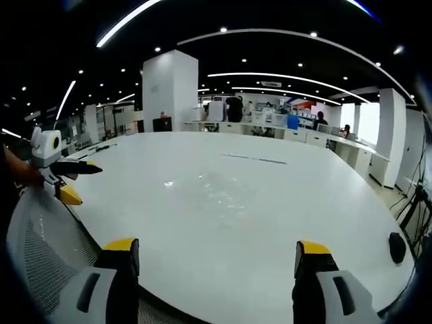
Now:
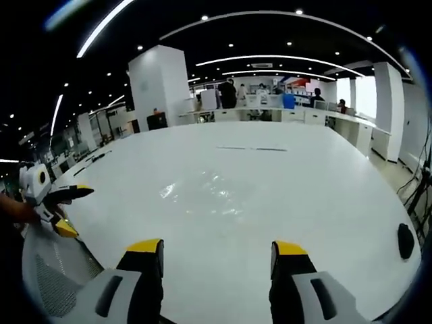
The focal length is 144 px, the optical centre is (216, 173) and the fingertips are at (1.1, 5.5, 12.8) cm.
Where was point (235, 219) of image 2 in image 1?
[235, 218]
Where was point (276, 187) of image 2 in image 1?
[276, 192]
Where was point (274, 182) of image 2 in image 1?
[274, 188]
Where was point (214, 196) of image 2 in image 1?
[216, 196]
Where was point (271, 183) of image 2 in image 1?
[271, 189]
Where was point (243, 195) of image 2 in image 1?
[244, 197]
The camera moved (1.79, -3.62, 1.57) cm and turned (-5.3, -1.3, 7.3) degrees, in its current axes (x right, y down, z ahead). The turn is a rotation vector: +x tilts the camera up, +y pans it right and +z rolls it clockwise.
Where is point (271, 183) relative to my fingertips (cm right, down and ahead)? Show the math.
Match in image 1: (271, 189)
Lens distortion: small
With the camera's turn undone = (271, 189) rotated by (5.3, 1.3, -7.3) degrees = (275, 168)
Parallax in y = 168 - 183 = -15 px
Pixels from centre = 168 - 173 = -5 px
Depth = (focal length * move down - pixels from centre * move ahead) / parallax = (144 * (-3.62) - (-5) * 1.57) / (-15) = (-521.28 - (-7.85)) / (-15) = -513.43 / (-15) = 34.2 cm
Right of the camera ≈ 13.8 cm
Down from the camera ≈ 2.6 cm
From the fingertips = (right, down, depth) - fingertips = (13.8, 2.6, 34.2) - (1.1, 5.5, 12.8) = (12.7, -2.9, 21.4) cm
Between the fingers? no
